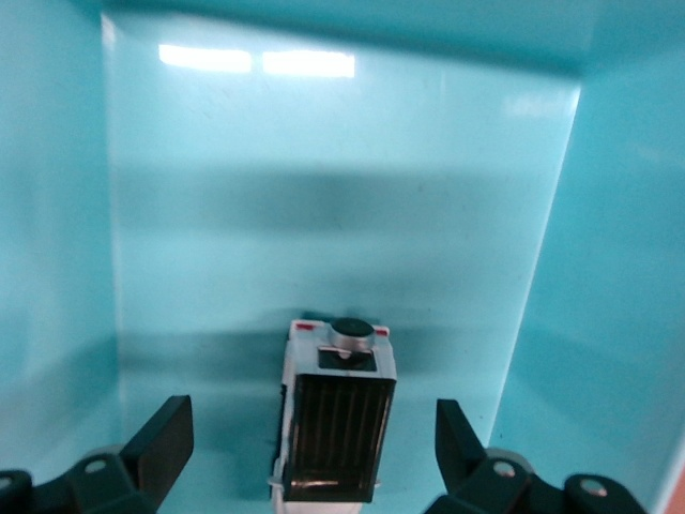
### Move the end effector until it points at the white jeep toy located at <337, 416> — how far in each direction, sideways and vertical?
0.008 metres right, then 0.012 metres down.

### Say whether the cyan bin located at <64, 214> is less than 0.24 metres from the pincer tips.
a: Yes
b: No
a

### How far in front of the tool tip does the white jeep toy located at <337, 416> sit along the approach axis, ignoring sideways offset?
a: 0.030 metres
b: 0.052 metres
c: 0.017 metres
d: 0.090 metres
c

